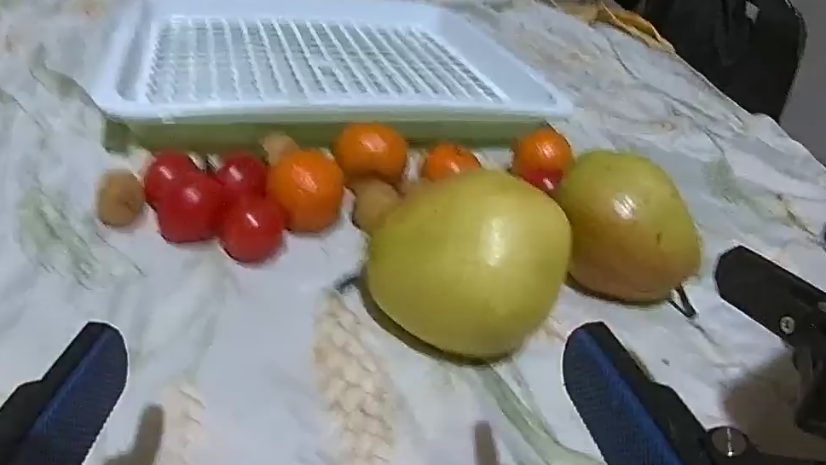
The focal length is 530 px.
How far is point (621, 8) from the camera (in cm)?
76.2
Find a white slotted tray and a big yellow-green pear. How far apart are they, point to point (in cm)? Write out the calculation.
White slotted tray: at (302, 55), depth ~ 42.1 cm
Big yellow-green pear: at (468, 258), depth ~ 16.9 cm
Gap in the image plane ~ 14.7 cm
Depth gap = 42.1 - 16.9 = 25.2 cm
Total distance = sqrt(gap in the image plane**2 + depth gap**2) = sqrt(14.7**2 + 25.2**2) = 29.2 cm
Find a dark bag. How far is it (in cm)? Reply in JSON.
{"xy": [733, 27], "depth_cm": 70.5}
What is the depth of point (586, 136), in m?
0.38
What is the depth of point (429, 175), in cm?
27.2
